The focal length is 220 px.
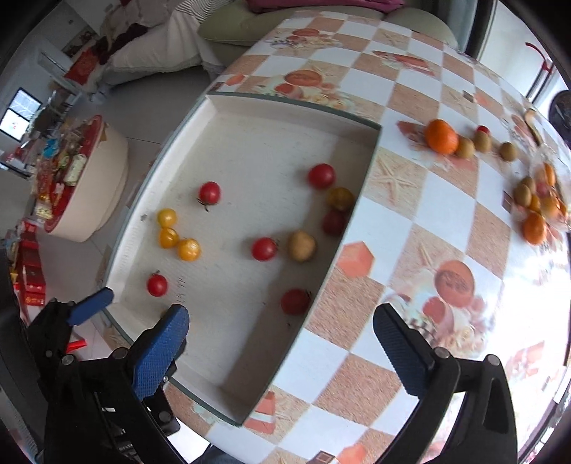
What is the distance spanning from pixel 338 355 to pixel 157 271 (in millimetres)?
200

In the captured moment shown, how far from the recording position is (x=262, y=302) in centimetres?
18.4

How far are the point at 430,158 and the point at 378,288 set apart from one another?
15.0 centimetres

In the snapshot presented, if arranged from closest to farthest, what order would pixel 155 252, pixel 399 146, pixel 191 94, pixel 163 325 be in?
pixel 163 325
pixel 399 146
pixel 155 252
pixel 191 94

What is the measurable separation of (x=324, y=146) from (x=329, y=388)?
0.756 feet

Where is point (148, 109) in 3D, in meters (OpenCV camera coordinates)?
(-0.967, -0.987, 1.178)

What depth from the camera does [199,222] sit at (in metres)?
0.212

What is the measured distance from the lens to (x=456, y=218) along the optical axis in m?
0.164

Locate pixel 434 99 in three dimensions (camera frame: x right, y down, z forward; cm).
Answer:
(20.6, -19.2, 18.9)

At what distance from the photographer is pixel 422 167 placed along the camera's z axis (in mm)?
180

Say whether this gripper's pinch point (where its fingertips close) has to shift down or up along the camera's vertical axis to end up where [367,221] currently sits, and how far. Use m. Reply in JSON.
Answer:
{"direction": "up", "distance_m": 0.056}

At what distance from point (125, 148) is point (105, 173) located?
0.746ft

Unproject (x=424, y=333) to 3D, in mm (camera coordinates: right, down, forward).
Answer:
(128, 79, 152)

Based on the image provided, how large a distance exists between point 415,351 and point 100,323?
0.358 metres

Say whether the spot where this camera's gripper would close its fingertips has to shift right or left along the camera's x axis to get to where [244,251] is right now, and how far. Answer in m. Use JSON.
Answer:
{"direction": "left", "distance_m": 0.033}

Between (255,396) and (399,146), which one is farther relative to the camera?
(399,146)

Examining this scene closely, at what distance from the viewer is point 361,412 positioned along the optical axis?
148 mm

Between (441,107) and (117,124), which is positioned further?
(117,124)

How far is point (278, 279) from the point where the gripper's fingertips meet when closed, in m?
0.056

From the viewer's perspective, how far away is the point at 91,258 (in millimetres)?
1019

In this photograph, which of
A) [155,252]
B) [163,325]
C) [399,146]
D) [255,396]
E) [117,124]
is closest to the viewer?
[163,325]

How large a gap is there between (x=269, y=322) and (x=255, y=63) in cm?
36.5

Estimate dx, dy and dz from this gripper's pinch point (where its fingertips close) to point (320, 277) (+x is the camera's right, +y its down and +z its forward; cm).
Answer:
(3.2, -0.8, 4.9)

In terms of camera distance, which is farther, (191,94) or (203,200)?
(191,94)

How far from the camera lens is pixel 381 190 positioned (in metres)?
0.185

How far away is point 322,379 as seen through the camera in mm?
164

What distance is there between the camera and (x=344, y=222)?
0.553ft
